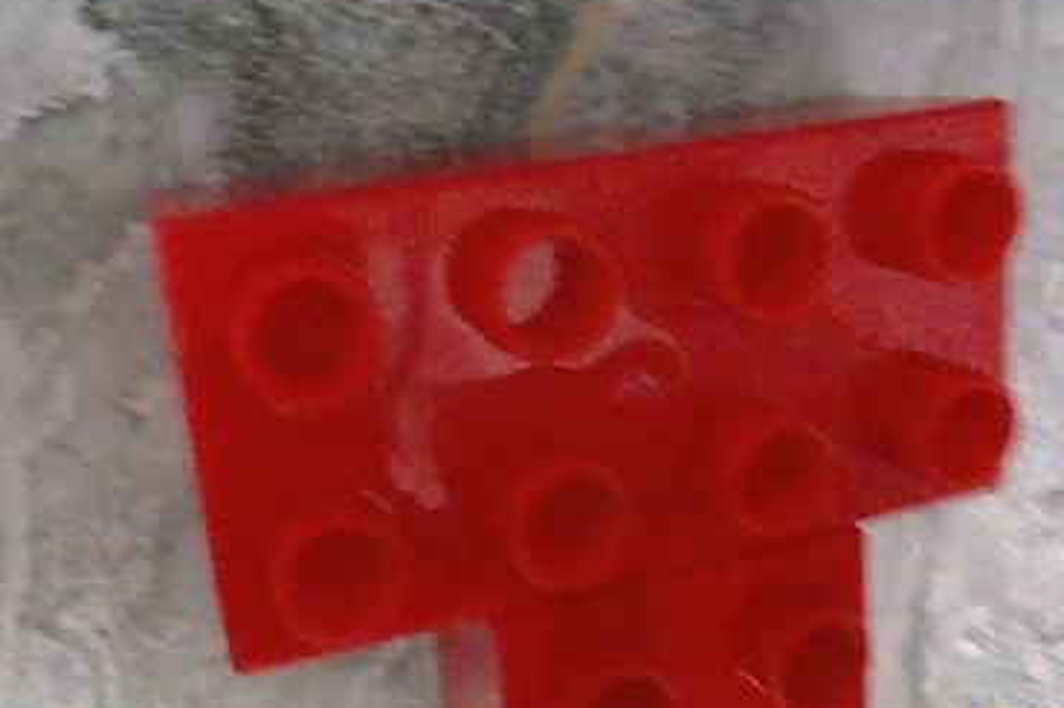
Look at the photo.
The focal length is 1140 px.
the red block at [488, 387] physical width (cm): 3
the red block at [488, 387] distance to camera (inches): 3
